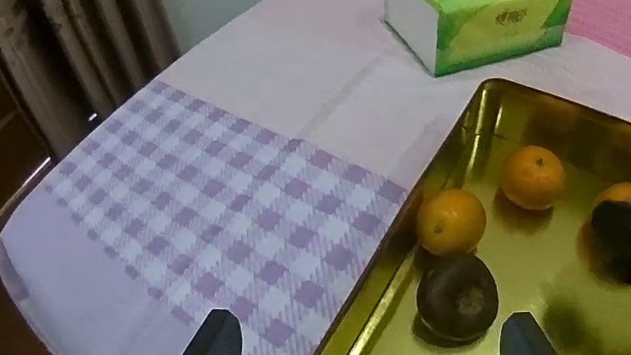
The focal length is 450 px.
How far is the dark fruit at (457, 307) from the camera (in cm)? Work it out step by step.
True size ≈ 4.1 cm
Edges: (457, 253), (457, 342)
Size in the image = 342 - 253 = 89 px
Depth = focal length * true size / size in the image = 450 * 4.1 / 89 = 20.7 cm
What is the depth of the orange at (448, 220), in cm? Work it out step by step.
True size ≈ 3.6 cm
Edges: (416, 224), (486, 217)
Size in the image = sqrt((486 - 416)^2 + (224 - 217)^2) = 70 px
Depth = focal length * true size / size in the image = 450 * 3.6 / 70 = 23.1 cm
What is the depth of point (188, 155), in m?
0.298
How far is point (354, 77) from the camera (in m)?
0.338
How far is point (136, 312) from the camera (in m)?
0.226
